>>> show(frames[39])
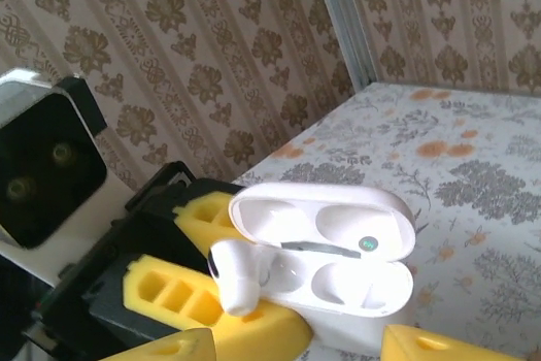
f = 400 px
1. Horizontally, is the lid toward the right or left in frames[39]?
right
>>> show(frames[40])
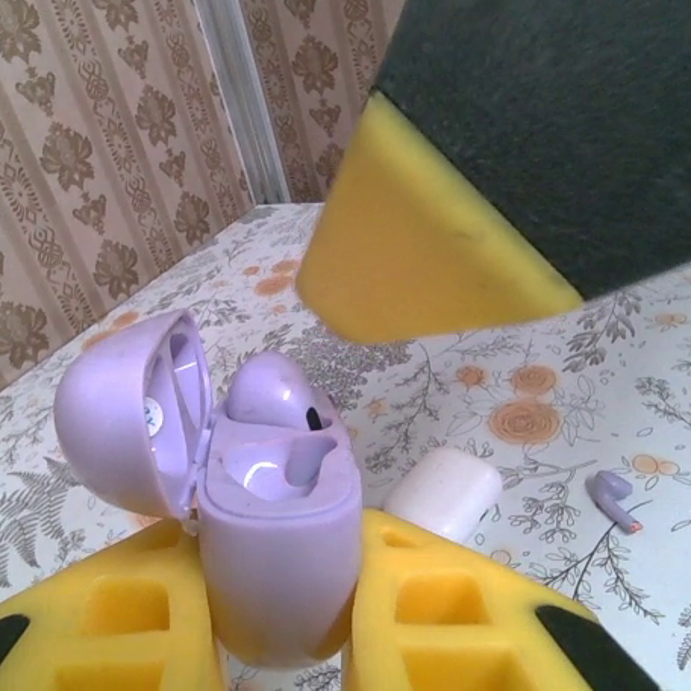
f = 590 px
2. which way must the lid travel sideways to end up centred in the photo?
right
